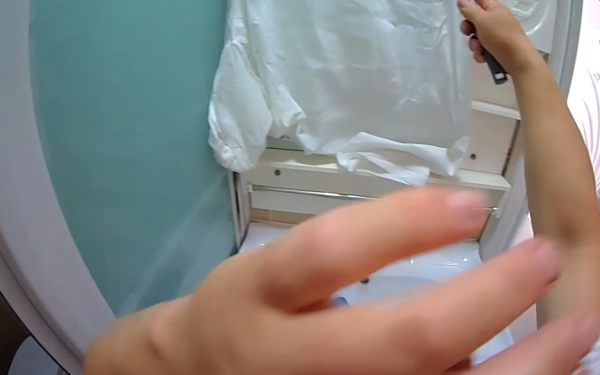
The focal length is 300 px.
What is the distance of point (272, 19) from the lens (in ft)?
2.028

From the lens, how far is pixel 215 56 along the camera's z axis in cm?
59.2

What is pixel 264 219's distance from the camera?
1022 mm

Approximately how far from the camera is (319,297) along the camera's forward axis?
0.062 meters

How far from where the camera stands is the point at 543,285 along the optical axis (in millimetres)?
52

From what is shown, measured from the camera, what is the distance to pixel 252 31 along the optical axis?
59.6cm

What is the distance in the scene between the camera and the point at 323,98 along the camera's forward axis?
683mm

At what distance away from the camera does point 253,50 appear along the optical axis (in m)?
0.619

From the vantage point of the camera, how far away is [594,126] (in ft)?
1.378
